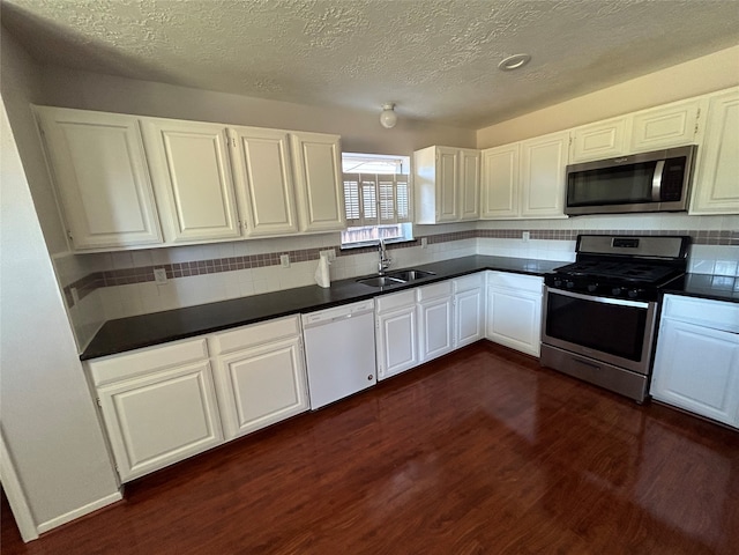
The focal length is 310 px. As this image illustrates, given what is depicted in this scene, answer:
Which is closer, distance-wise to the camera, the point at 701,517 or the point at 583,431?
the point at 701,517

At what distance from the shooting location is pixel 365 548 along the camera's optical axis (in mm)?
1440

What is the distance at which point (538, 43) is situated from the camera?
187 centimetres

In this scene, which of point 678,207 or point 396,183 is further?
point 396,183

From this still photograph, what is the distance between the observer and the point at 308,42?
1725mm

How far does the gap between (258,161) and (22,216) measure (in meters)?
1.26

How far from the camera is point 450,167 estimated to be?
334cm

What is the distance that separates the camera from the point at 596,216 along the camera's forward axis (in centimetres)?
300

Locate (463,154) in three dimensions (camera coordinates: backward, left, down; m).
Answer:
(-3.41, -1.05, -1.37)

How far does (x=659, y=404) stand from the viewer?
2332 millimetres

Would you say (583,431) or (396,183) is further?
(396,183)

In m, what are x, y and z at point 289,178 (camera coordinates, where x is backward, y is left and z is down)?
(-2.35, 0.62, -0.76)

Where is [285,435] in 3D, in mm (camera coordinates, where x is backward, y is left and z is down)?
(-2230, 611, 1151)

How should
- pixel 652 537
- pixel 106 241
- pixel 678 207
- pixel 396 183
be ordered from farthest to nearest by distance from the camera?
pixel 396 183, pixel 678 207, pixel 106 241, pixel 652 537

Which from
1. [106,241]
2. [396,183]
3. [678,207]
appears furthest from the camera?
[396,183]

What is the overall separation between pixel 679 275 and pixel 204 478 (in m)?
3.74

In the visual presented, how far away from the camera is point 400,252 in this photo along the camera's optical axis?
3.46 meters

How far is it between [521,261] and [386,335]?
1899mm

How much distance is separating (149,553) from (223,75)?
277cm

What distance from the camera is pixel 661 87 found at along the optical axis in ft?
8.09

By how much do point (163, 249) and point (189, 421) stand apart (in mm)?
1226

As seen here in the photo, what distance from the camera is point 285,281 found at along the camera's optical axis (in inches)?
108

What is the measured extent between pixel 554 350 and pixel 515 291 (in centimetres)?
66
